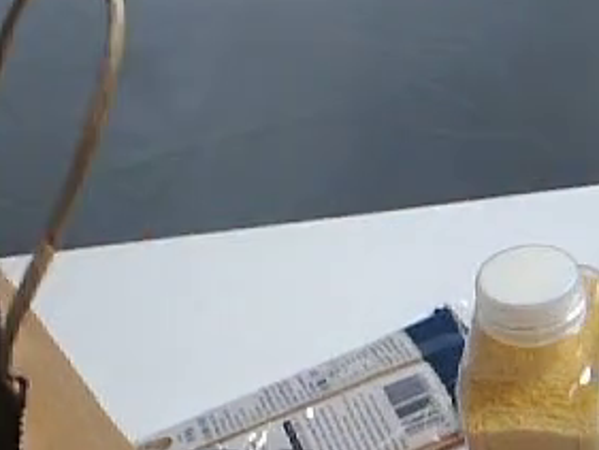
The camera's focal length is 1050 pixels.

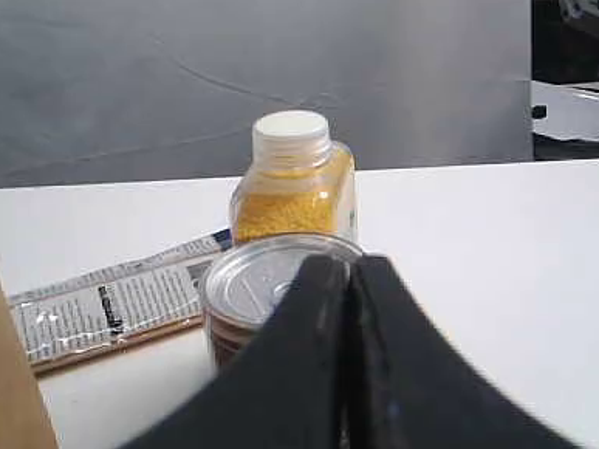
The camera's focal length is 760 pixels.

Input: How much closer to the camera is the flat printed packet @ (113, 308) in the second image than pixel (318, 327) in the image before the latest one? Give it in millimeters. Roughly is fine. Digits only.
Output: 145
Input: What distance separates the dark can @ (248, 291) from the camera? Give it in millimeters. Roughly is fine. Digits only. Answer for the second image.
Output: 324
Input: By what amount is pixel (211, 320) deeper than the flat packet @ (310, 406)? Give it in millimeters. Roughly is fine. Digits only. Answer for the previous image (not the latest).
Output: 117
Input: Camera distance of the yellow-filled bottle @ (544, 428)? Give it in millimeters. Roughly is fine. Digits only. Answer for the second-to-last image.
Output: 394
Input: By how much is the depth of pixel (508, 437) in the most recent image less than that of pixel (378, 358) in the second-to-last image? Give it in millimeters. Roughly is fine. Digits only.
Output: 508
